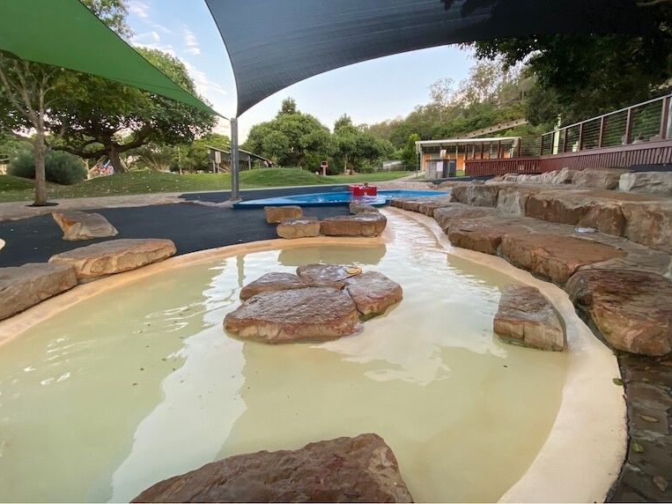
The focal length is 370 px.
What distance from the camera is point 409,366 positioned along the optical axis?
195cm

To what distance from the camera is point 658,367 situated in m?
1.66

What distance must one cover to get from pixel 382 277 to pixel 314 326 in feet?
3.24

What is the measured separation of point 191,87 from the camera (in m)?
17.2

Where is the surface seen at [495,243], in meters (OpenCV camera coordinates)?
(1.62, -0.09, 3.69)

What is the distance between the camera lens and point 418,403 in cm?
164

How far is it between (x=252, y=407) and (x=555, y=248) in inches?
103

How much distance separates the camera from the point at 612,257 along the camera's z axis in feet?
8.73

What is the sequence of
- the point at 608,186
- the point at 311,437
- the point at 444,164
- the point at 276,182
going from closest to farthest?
the point at 311,437, the point at 608,186, the point at 276,182, the point at 444,164

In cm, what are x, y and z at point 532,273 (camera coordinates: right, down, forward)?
(166, 18, 307)

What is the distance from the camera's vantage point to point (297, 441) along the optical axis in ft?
4.71

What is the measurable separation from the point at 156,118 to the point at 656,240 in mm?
16246

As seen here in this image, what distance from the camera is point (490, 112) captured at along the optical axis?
32031mm

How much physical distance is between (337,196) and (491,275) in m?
7.12

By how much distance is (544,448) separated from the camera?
1.27 m

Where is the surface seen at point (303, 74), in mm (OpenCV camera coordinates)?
(-564, -3113, 6485)

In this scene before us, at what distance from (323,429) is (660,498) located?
3.53 feet

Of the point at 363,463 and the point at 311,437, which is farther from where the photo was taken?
the point at 311,437

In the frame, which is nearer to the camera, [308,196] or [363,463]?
[363,463]

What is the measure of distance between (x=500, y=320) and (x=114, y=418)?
205 centimetres

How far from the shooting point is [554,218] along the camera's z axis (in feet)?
13.2

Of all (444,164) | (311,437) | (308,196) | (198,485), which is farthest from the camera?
(444,164)

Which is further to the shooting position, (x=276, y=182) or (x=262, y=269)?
(x=276, y=182)
